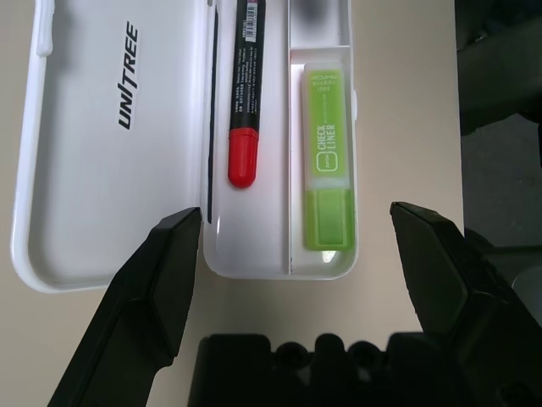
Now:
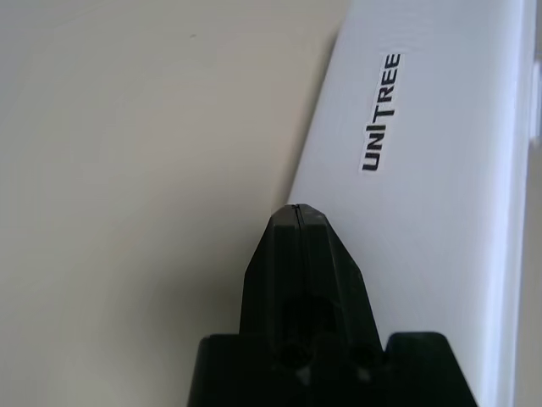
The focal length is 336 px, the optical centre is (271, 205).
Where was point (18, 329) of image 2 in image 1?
out of view
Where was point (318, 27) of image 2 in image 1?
out of view
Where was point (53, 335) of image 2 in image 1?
out of view
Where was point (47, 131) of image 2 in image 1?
out of view
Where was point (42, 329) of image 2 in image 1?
out of view
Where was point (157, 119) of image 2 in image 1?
[6, 116]
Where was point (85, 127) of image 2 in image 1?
out of view
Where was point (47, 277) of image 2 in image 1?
out of view
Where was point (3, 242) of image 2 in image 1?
out of view
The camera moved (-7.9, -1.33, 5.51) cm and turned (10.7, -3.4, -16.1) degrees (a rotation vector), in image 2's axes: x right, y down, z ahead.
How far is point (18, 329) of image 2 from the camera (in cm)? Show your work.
Same point in image 1: out of view, so can't triangulate
Depth by eye ≈ 14.2 cm
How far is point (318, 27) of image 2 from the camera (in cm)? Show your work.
Same point in image 1: out of view, so can't triangulate
Depth by eye ≈ 19.7 cm
